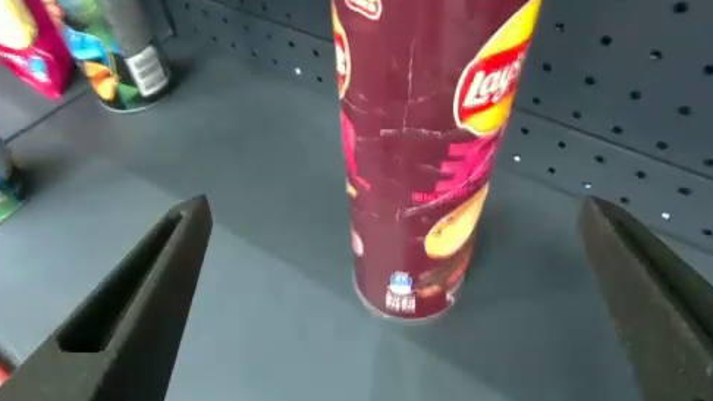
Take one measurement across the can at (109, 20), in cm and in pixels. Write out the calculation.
True size ≈ 6.2 cm
Opposite edges: (68, 46), (138, 4)
Size in pixels = sqrt((138 - 68)^2 + (46 - 4)^2) = 82 px
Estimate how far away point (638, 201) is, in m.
0.317
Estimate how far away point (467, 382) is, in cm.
26.1
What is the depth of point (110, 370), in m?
0.074
